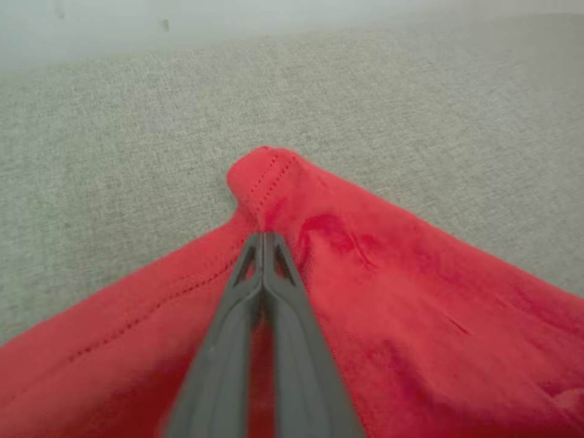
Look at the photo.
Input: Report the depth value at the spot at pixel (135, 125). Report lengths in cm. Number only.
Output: 12.2
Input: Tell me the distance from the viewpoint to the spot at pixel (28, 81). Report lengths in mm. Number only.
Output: 123
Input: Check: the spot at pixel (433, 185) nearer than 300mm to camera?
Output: yes
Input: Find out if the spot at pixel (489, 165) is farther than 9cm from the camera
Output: yes
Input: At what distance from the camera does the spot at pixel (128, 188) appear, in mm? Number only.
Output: 106
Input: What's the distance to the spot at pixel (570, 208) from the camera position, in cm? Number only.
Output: 15.7
